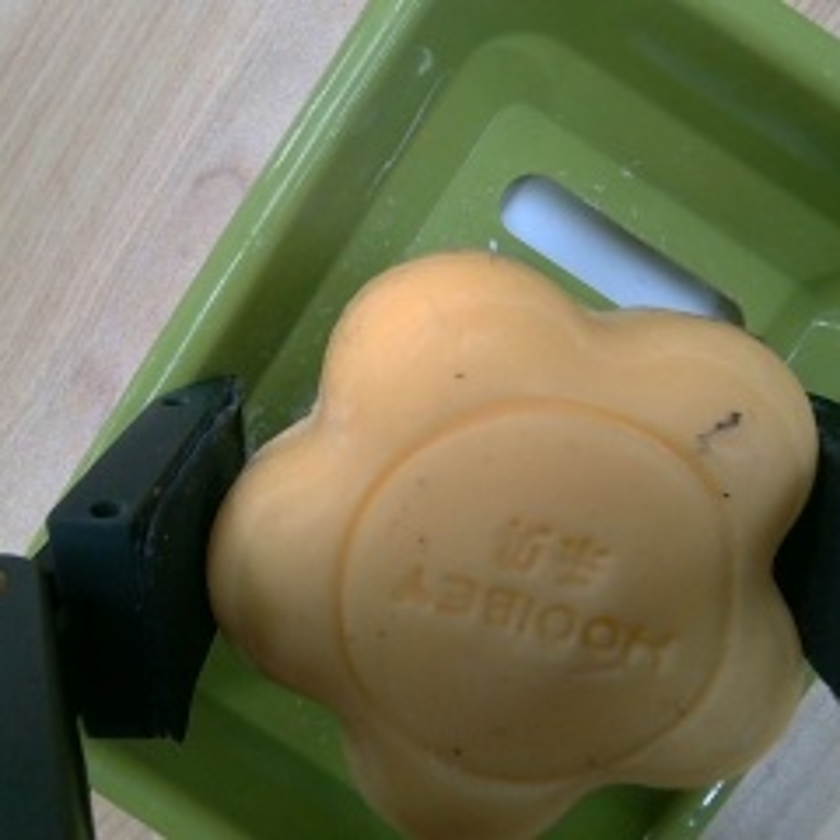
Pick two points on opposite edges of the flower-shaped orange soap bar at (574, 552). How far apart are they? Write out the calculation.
Real size ≈ 5.0 cm
Endpoints: (216, 530), (768, 564)
Apparent size = √((768 − 216)² + (564 − 530)²) = 553 px
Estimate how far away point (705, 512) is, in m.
0.063
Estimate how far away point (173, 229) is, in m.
0.128
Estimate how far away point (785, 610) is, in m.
0.073
